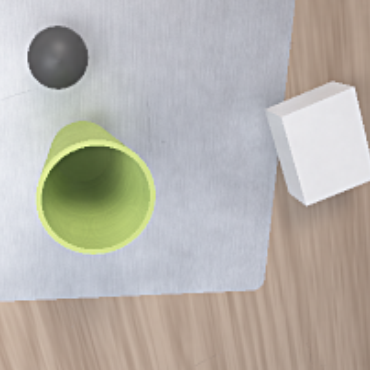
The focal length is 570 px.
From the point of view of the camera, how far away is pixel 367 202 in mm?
481

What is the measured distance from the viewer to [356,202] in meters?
0.48

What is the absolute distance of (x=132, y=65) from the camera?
0.41 m

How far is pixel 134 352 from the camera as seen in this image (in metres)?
0.47
